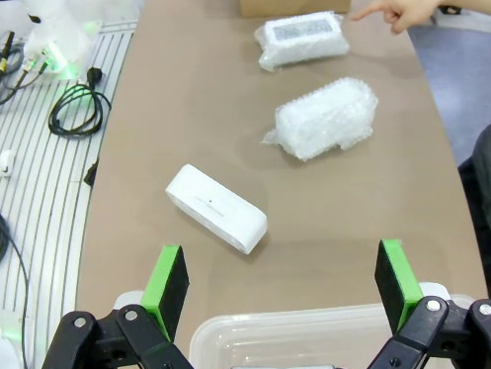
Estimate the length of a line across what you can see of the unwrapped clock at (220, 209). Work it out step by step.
Real span ≈ 13.8 cm
Opposite edges: (173, 177), (261, 238)
Span in pixels = sqrt((261 - 173)^2 + (238 - 177)^2) = 107 px
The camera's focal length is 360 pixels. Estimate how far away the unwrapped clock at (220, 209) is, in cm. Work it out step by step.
Distance = focal length * real span / span in pixels = 360 * 13.8 / 107 = 46.4 cm
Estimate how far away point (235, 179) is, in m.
0.541
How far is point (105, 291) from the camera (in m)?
0.441
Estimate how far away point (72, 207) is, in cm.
64.7
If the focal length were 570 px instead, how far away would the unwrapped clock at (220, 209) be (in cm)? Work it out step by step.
Distance = focal length * real span / span in pixels = 570 * 13.8 / 107 = 73.5 cm
